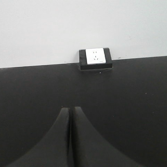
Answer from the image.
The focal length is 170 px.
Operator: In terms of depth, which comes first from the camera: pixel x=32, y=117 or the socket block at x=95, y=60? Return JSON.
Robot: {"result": "pixel x=32, y=117"}
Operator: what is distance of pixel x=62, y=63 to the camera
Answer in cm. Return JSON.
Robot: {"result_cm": 85.0}
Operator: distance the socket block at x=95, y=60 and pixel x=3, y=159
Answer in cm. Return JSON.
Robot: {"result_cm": 53.4}
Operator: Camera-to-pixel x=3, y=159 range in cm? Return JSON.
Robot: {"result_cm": 39.4}
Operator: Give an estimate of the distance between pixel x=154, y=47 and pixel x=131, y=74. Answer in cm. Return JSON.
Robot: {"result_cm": 23.8}
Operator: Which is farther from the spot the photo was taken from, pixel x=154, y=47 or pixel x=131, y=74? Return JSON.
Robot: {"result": "pixel x=154, y=47"}
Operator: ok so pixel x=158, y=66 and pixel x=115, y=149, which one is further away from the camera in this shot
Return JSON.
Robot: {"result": "pixel x=158, y=66"}
